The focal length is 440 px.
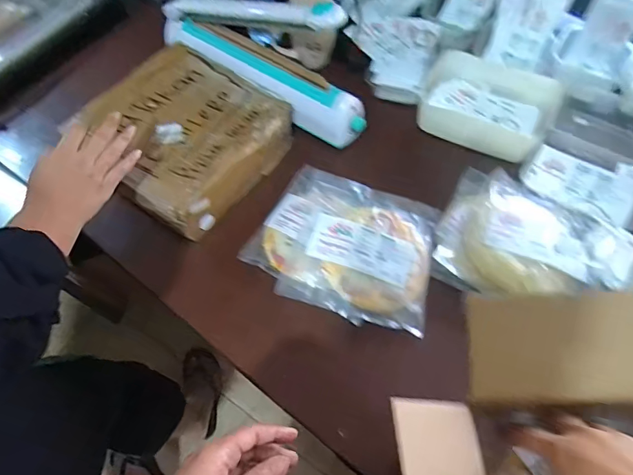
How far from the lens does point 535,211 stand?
643 millimetres

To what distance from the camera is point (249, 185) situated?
2.339 ft

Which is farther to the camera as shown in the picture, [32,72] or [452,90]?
[32,72]

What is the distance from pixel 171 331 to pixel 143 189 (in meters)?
0.81

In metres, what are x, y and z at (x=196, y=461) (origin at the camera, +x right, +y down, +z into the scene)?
(-0.087, 0.162, 0.314)

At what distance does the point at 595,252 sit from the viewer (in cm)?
60.9

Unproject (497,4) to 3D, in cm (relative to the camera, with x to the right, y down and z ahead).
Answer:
(32.1, -41.3, 77.9)

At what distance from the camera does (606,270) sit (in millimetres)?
601

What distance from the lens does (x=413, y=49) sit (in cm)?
77.0

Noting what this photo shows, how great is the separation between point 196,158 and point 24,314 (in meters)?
0.34

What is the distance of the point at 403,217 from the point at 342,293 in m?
0.15

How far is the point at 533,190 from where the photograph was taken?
0.68 metres

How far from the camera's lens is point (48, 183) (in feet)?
1.64

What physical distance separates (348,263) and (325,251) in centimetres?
3.9

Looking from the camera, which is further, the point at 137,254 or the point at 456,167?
the point at 456,167

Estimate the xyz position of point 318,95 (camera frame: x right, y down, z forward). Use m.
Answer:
(0.004, -0.230, 0.708)

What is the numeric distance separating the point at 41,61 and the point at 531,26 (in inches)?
36.28

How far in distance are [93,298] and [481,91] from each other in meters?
1.19

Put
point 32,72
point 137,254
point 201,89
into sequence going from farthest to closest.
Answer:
point 32,72
point 201,89
point 137,254

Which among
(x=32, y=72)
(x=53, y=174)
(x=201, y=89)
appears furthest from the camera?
(x=32, y=72)

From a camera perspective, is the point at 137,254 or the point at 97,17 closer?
the point at 137,254

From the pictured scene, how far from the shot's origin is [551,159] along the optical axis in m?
0.69

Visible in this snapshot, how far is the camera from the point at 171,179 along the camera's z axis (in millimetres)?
618
